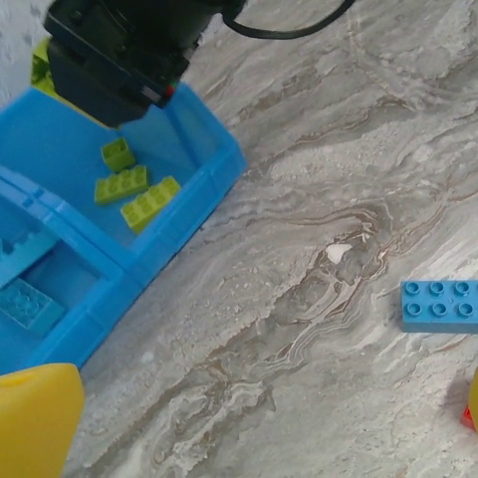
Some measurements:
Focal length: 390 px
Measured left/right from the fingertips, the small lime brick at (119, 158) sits 181 mm left.
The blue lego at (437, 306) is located 205 mm from the end effector's fingertips.
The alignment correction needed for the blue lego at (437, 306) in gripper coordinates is 111 mm right and 82 mm down.
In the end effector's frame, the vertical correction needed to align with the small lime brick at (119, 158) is 39 mm down.
